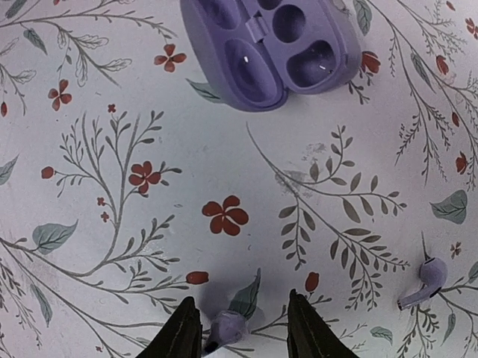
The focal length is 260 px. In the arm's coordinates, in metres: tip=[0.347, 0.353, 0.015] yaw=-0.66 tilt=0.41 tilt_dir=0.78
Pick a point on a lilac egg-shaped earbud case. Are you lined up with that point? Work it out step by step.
Lilac egg-shaped earbud case: at (259, 48)
Spot straight below the gripper: (242, 298)
Offset right in the image ≈ 0.007 m
Offset up in the image ≈ 0.099 m
Image right, in the arm's axes = (cos(yaw), sin(yaw)) = (cos(-0.66), sin(-0.66)) = (0.790, -0.613)
Image up, in the arm's axes = (-sin(yaw), cos(yaw)) = (0.613, 0.790)
Move = offset right × image right + offset up × image up = 0.007 × (0.790, -0.613) + 0.099 × (0.613, 0.790) = (0.066, 0.074) m
Target = tip + move = (0.347, 0.353) + (0.066, 0.074) = (0.413, 0.427) m
Length of the move = √(0.066² + 0.074²) = 0.099 m
Lined up (within 0.02 m)? 0.099 ≥ 0.02, so no
